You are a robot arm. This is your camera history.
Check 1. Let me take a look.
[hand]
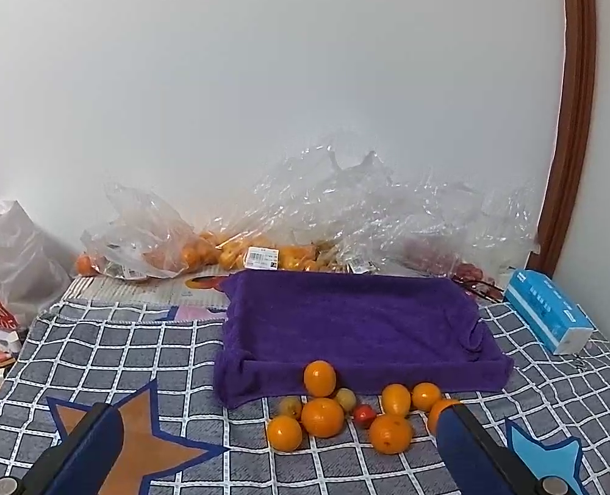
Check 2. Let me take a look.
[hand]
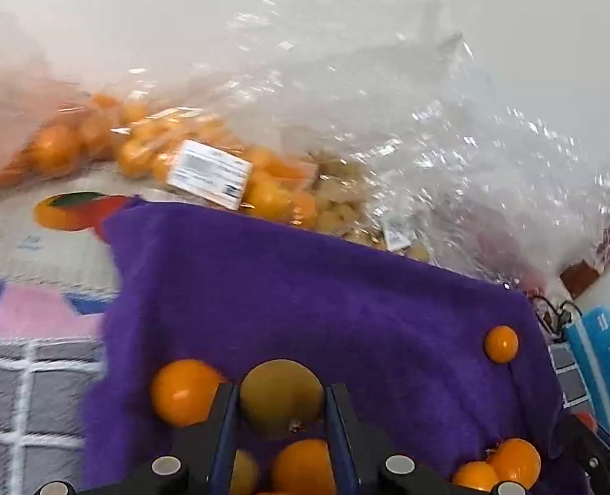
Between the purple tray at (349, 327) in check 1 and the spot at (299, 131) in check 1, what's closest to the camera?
The purple tray at (349, 327) in check 1
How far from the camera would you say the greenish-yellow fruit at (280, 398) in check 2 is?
~10.4 cm
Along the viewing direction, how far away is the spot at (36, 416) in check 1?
~27.8 cm
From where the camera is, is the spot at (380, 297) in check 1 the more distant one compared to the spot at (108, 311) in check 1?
Yes
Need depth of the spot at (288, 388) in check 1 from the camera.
~36.7 cm
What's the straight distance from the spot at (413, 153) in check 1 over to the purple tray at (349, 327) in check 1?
~36.7 cm
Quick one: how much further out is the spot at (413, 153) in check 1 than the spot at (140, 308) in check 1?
~19.2 cm
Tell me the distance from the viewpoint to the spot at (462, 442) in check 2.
~21.4 cm
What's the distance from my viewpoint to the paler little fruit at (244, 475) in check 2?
~13.3 cm
